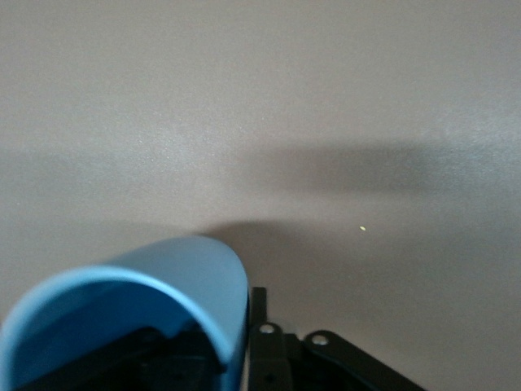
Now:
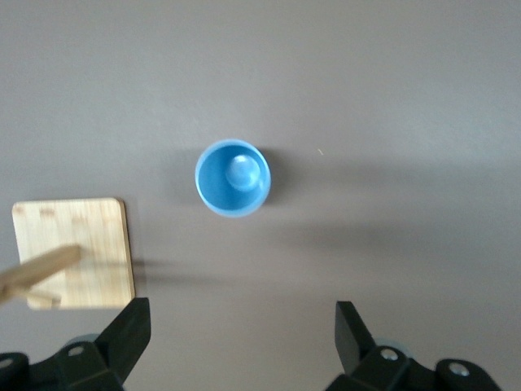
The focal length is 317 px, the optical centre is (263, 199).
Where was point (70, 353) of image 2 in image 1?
on the gripper
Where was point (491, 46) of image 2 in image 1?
out of view
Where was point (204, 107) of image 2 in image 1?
[117, 139]
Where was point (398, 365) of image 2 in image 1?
on the gripper
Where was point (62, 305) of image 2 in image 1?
out of view
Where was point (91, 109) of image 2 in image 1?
out of view
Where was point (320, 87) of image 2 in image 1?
[361, 91]
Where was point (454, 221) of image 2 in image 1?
out of view
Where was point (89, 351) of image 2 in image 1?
on the gripper
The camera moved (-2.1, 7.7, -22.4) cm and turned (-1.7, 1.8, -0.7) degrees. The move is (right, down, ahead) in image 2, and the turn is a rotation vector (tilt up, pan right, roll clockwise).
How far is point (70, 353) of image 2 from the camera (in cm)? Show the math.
Match in image 1: it moves with the camera, so can't triangulate
Estimated depth ~ 10.2 cm
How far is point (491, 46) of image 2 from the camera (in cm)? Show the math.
Match in image 1: out of view, so can't triangulate
Estimated depth ~ 39.8 cm
